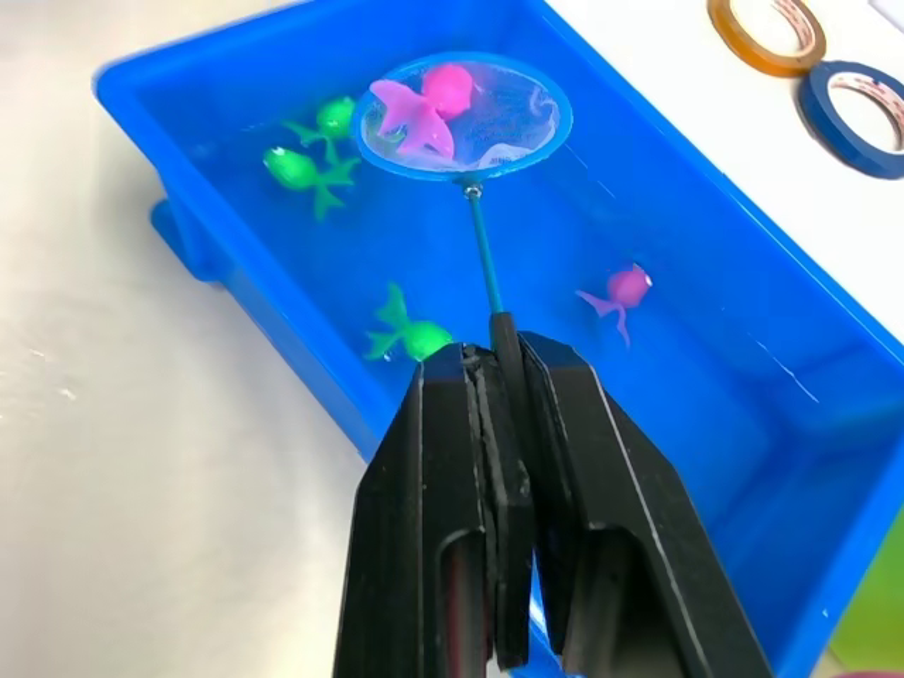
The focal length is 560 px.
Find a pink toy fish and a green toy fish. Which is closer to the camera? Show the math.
Pink toy fish: at (629, 286), depth ≈ 25.9 cm
Green toy fish: at (421, 338), depth ≈ 22.4 cm
Depths: 22.4 < 25.9
Closer: green toy fish
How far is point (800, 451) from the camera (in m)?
0.258
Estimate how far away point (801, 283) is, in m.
0.238
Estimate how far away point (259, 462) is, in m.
0.214
